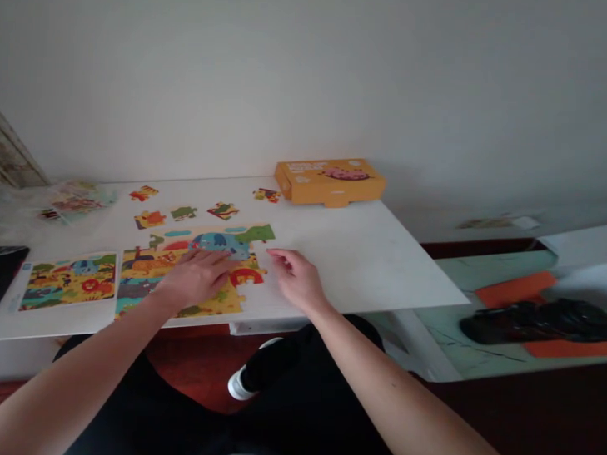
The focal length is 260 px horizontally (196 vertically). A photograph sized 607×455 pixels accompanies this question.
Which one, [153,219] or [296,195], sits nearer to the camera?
[153,219]

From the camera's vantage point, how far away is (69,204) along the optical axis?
1.454ft

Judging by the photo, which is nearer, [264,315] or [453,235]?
[264,315]

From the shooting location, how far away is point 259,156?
664 mm

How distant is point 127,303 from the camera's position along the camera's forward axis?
38.5 cm

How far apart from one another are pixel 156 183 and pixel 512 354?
1.027 metres

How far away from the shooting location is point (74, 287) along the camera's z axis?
36.3 cm

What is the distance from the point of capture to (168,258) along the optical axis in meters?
0.458

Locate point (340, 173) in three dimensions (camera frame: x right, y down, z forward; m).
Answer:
(0.081, -0.178, 0.687)

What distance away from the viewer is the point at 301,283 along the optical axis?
1.474 ft

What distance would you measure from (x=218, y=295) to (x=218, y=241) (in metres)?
0.145

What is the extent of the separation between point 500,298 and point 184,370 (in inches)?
40.49

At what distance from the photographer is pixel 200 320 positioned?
40.9 centimetres

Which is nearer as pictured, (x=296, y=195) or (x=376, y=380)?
(x=376, y=380)

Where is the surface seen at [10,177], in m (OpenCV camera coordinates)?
(-0.659, -0.148, 0.406)

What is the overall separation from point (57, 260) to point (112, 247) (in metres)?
0.106

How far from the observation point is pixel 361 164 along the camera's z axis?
723 mm

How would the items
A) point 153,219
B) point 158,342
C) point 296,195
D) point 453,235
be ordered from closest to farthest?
1. point 153,219
2. point 296,195
3. point 158,342
4. point 453,235

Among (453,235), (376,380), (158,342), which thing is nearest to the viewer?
(376,380)

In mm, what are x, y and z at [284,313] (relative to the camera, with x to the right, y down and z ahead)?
(-36, 189, 465)

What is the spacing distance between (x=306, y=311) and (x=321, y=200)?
0.339m

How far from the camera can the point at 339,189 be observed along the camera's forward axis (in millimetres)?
667

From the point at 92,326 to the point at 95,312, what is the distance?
2.9 cm
